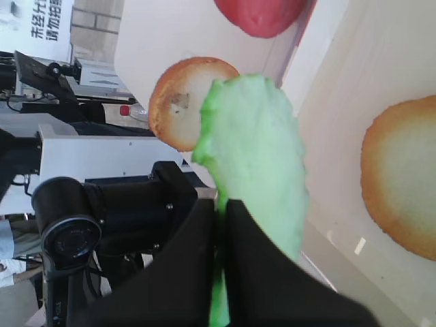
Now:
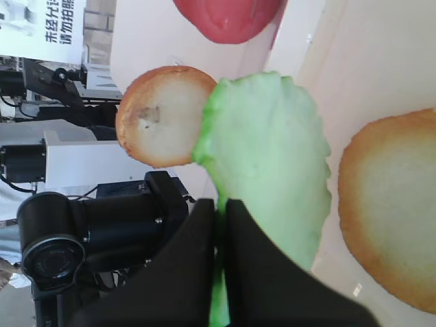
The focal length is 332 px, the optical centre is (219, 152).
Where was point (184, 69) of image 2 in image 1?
[213, 60]
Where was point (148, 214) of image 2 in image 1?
[158, 201]
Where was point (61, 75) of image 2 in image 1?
[55, 69]
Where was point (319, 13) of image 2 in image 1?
[343, 14]
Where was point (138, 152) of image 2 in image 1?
[167, 135]
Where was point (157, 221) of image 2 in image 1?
[168, 206]
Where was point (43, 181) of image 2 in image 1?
[37, 174]
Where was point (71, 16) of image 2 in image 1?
[58, 12]
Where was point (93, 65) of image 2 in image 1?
[86, 61]
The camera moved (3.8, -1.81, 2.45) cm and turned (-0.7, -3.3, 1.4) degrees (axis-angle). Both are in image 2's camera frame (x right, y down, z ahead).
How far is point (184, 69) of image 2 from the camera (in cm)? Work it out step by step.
Match in image 1: (213, 60)
Lens distortion: small
Without the rotation = (213, 60) rotated by (0.7, 3.3, -1.4) degrees = (230, 56)
Parallax in x = 230 - 184 = 46 px
Pixels from centre = 230 - 219 = 11 px
Depth = (focal length × move right - pixels from centre × move ahead) / parallax = (332 × 3.8 - 11 × 2.45) / 46 = (1261.6 - 26.95) / 46 = 1234.65 / 46 = 26.8 cm
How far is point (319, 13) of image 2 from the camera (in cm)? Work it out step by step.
Match in image 1: (343, 14)
Lens distortion: small
Without the rotation = (343, 14) rotated by (0.7, 3.3, -1.4) degrees = (362, 3)
Parallax in x = 362 - 319 = 43 px
Pixels from centre = 362 - 219 = 143 px
Depth = (focal length × move right - pixels from centre × move ahead) / parallax = (332 × 3.8 - 143 × 2.45) / 43 = (1261.6 - 350.35) / 43 = 911.25 / 43 = 21.2 cm
